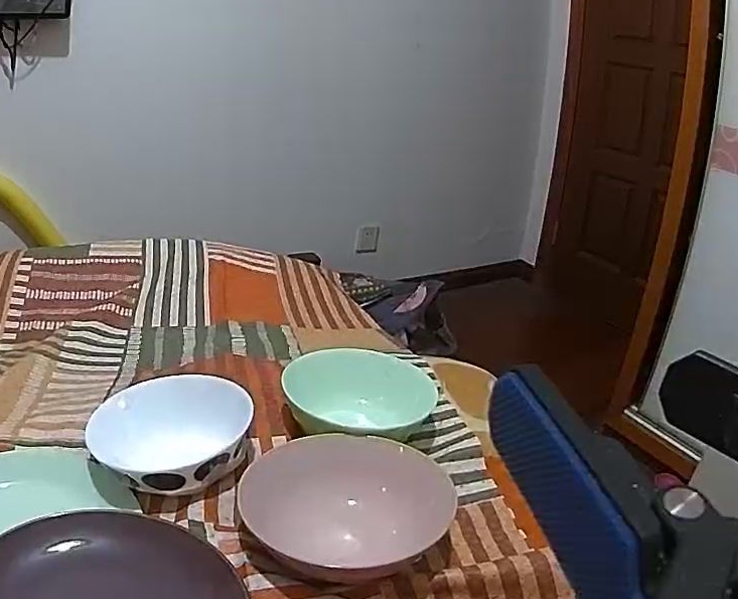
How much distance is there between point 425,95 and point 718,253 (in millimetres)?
1164

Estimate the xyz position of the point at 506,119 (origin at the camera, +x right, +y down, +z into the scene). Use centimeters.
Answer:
(56.5, -68.6, 234.3)

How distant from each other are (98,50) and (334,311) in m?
1.047

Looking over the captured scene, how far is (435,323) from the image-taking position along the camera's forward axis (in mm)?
1916

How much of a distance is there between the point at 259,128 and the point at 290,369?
1342 millimetres

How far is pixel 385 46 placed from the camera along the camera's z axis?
190.1cm

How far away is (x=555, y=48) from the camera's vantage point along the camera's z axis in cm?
231.1

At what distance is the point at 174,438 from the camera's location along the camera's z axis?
534 millimetres

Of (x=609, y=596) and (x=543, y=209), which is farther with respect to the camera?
(x=543, y=209)

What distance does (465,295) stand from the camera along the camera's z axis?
2.483 meters

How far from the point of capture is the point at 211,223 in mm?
1809

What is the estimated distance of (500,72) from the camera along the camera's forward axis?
223.6 centimetres

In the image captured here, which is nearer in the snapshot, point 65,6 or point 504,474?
point 504,474

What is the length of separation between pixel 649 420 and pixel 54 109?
179.8 cm

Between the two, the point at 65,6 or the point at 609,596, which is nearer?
the point at 609,596

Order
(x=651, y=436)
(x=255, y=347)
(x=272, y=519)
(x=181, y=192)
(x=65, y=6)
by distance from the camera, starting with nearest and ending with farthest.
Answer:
(x=272, y=519) → (x=255, y=347) → (x=65, y=6) → (x=651, y=436) → (x=181, y=192)

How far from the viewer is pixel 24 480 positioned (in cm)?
44.9

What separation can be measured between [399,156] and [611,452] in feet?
6.803

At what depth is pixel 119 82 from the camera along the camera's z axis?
1.479m

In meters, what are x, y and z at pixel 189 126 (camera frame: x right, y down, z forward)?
(-0.501, -0.486, 1.642)

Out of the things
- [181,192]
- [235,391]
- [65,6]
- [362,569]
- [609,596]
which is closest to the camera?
[609,596]

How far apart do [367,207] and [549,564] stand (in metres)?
1.785

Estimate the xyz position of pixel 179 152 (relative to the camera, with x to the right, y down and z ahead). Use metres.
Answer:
(-0.533, -0.414, 1.660)
